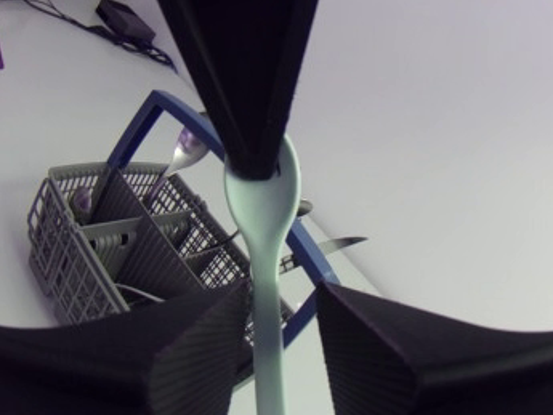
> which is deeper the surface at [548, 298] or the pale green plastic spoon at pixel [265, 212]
the surface at [548, 298]
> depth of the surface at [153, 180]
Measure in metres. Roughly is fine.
around 0.38 metres
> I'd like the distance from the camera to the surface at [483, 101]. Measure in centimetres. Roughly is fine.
around 63 centimetres
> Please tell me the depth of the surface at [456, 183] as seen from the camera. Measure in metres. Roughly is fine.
around 0.67 metres
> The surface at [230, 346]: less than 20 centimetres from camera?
yes
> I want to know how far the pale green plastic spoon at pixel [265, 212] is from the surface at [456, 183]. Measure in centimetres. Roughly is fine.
around 67 centimetres
